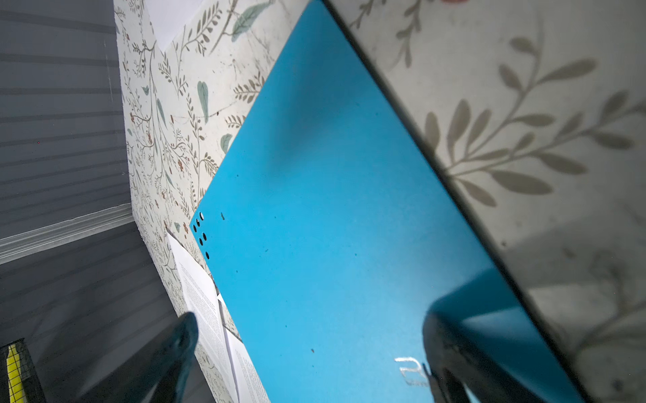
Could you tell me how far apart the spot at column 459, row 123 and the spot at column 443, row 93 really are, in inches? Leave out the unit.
0.4
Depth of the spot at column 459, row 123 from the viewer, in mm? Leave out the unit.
73
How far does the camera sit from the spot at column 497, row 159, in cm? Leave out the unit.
6.9
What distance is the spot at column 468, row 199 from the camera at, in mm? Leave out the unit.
77
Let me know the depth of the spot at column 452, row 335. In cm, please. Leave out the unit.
8.1
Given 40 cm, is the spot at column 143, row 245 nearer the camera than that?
No
